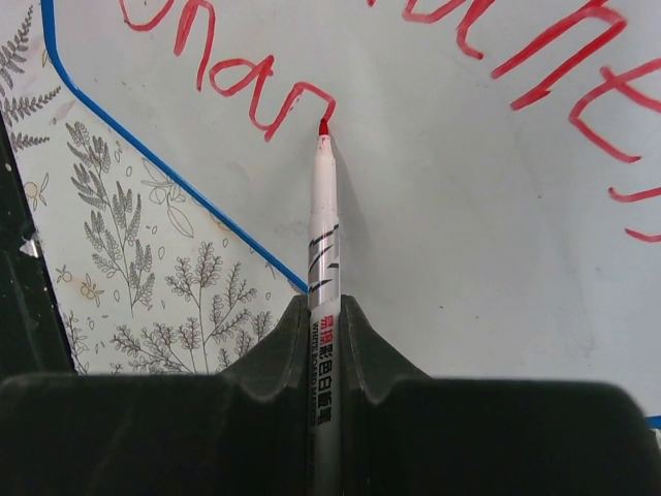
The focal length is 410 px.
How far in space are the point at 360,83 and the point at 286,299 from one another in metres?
0.13

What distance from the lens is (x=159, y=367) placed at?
0.760 feet

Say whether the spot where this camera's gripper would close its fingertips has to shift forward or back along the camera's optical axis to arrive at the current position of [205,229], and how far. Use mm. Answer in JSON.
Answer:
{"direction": "forward", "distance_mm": 73}

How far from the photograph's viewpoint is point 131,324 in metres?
0.23

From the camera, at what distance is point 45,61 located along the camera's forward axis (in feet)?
0.71

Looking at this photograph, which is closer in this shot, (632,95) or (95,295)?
(632,95)

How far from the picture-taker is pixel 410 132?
0.13 m

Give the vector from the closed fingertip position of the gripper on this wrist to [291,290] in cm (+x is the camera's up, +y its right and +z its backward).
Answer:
(-0.2, -2.0, -7.4)

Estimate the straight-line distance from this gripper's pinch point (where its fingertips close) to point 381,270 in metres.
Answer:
0.03

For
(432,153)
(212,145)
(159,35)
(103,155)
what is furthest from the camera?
(103,155)

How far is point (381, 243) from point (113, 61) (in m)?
0.14

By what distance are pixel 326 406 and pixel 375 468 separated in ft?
0.19

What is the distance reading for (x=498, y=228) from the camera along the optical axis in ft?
0.43

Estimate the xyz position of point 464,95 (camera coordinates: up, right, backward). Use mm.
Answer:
(44, 37, -112)

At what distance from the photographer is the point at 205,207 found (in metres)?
0.22

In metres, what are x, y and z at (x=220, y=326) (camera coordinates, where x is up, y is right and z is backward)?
(-0.041, -0.062, -0.227)

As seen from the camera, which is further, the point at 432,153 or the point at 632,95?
the point at 432,153

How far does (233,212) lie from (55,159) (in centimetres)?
11.2

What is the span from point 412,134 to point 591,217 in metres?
0.06

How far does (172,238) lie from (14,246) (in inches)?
3.75

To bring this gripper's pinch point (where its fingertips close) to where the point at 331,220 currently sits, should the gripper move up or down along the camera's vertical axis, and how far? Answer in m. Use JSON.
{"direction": "up", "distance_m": 0.029}

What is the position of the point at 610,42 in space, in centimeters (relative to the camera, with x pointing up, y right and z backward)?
(4.8, 6.4, -9.1)

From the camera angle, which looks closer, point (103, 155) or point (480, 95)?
point (480, 95)

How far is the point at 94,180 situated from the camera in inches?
8.73

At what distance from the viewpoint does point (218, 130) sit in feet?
0.54

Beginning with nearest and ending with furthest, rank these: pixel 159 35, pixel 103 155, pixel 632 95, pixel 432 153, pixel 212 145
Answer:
pixel 632 95
pixel 432 153
pixel 159 35
pixel 212 145
pixel 103 155

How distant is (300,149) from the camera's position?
151 millimetres
